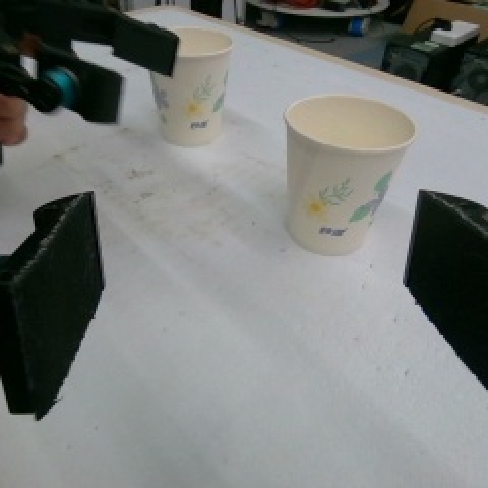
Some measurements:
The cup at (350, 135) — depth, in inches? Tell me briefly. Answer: Measured from the camera, the cup at (350, 135) is 10.9 in away.
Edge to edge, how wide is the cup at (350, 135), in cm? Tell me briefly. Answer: In reality, the cup at (350, 135) is 5.8 cm wide.
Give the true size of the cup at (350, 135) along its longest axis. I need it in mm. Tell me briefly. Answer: Judging from the image, the cup at (350, 135) is about 96 mm long.
